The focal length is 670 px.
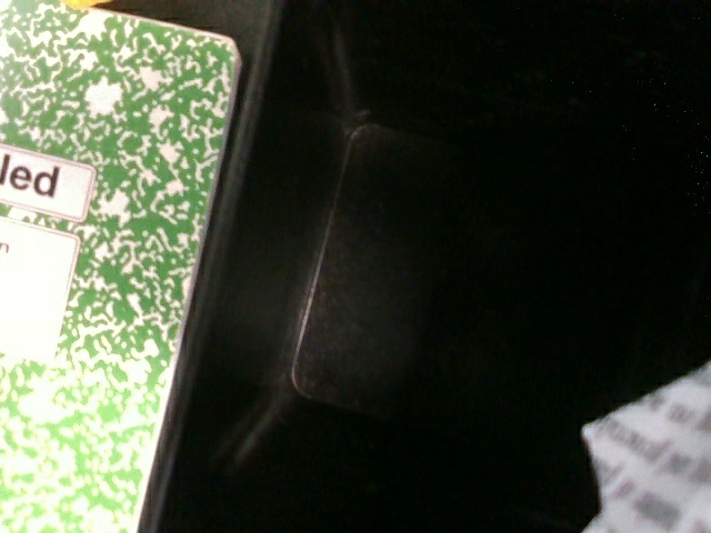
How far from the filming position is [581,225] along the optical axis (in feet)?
0.70

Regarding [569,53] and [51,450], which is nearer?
[569,53]

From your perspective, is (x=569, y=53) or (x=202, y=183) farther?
(x=202, y=183)

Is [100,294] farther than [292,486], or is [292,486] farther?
[100,294]

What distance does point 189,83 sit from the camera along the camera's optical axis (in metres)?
0.21

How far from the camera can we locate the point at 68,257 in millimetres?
213

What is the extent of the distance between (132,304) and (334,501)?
3.96 inches

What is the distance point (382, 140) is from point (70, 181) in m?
0.10

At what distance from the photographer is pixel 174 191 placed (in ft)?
0.69

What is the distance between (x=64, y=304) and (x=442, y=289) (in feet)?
0.39

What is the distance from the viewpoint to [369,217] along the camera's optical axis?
21.5 cm

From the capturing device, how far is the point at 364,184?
0.21 m

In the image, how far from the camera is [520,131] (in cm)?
18.2

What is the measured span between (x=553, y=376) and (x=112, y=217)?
0.15 m

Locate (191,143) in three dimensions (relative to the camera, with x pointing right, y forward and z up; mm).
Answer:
(-52, 211, 39)

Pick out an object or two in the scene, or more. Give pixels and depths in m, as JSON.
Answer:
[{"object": "green-and-white speckled notebook", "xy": [100, 279], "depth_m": 0.213}]

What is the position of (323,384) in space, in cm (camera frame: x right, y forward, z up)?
(-1.1, 21.6, -3.8)

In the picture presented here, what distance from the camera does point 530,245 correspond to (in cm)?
21.4
